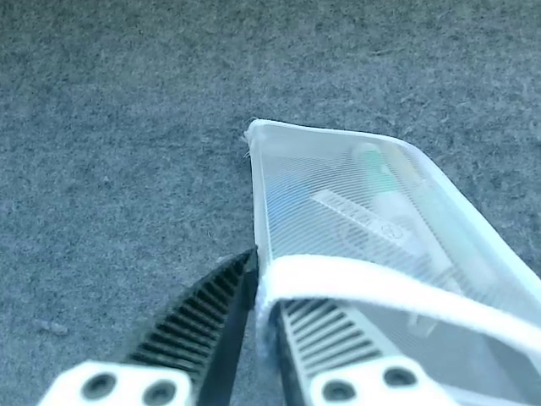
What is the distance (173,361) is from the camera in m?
0.09

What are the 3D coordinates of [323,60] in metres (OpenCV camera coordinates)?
(0.039, -0.110, 0.294)

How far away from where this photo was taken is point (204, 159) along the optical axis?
11.71 inches

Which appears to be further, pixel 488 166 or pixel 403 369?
pixel 488 166

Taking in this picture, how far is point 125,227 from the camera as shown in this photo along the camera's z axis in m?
0.30

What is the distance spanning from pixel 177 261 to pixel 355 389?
0.781 ft

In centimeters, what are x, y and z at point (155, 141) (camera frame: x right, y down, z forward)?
(-9.2, -5.0, 30.3)

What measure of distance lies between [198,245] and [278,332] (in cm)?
19.5

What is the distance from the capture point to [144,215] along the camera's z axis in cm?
29.9

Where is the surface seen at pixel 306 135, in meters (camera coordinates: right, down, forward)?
(0.025, -0.050, 0.276)

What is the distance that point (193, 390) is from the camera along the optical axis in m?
0.08

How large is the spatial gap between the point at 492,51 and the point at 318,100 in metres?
0.13

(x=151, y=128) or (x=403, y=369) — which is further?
(x=151, y=128)

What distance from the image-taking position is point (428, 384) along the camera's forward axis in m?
0.07

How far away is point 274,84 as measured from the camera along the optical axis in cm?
29.6

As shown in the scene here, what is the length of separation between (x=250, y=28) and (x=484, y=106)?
185 millimetres

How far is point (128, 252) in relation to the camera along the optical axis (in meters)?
0.30

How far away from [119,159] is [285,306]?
246mm

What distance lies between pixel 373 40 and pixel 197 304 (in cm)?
25.9

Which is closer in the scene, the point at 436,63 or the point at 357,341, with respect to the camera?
the point at 357,341

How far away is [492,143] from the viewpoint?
0.899 ft
